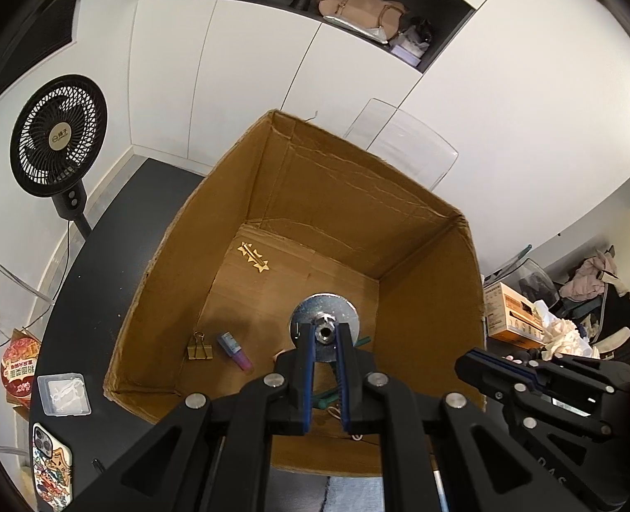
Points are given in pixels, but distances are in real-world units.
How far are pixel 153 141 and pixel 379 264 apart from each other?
140.6 centimetres

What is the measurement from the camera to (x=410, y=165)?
1.016m

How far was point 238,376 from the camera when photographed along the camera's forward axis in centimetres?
29.0

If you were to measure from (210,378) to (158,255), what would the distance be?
217 millimetres

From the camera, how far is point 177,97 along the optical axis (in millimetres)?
898

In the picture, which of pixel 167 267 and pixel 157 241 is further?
pixel 157 241

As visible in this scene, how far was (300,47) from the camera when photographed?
0.709 m

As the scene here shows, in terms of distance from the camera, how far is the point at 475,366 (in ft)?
0.386

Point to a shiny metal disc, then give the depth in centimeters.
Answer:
[325, 322], 13.0 centimeters

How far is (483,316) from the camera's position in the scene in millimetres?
206

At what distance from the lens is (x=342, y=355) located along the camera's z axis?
3.65 inches

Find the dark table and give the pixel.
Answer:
[96, 306]

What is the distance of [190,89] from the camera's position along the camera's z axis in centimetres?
86.9

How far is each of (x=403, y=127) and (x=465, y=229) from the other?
0.849 metres

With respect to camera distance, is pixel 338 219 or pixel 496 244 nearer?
pixel 338 219

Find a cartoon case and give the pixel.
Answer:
(52, 467)

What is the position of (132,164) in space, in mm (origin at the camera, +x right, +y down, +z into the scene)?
(-1115, -564, 1178)

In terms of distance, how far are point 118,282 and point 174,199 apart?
17.4cm

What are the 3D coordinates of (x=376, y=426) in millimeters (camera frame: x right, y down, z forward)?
(19, 52, 64)

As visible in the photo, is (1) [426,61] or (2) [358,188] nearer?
(2) [358,188]

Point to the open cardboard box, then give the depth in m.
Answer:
[434, 322], 0.273 m
